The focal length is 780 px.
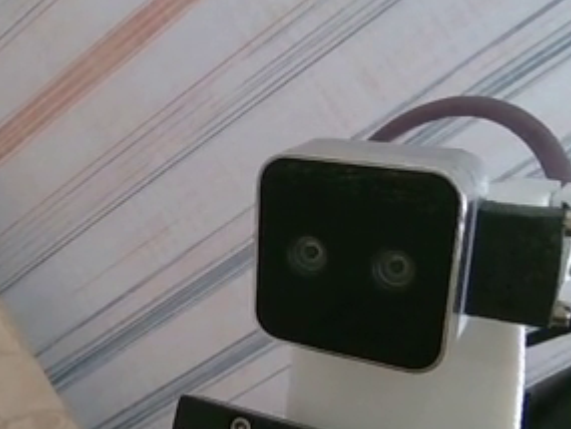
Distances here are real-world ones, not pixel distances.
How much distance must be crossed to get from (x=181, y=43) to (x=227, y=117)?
0.261ft

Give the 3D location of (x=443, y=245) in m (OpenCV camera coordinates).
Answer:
(0.029, 0.006, 0.154)

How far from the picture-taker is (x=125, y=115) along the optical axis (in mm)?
730

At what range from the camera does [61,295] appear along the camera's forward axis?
74.7 cm

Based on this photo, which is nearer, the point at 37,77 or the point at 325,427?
the point at 325,427

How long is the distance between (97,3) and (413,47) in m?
0.286

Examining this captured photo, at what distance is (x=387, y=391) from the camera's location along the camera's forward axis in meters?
0.174

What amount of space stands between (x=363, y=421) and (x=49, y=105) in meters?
0.633

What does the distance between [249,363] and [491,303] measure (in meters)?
0.581

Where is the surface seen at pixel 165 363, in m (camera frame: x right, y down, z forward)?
(-0.115, 0.143, 0.735)

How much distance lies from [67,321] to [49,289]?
37 millimetres

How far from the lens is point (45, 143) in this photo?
742 mm

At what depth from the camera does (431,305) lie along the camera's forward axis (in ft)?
0.514

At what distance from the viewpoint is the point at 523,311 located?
0.159 m

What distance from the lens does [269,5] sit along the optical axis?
706 mm

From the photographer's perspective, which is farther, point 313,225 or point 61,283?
point 61,283

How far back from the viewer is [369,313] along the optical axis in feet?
0.531

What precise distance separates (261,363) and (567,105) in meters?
0.331

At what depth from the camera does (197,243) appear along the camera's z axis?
0.726 metres

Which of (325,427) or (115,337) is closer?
(325,427)

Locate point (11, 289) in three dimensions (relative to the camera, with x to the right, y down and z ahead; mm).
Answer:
(-276, 75, 755)
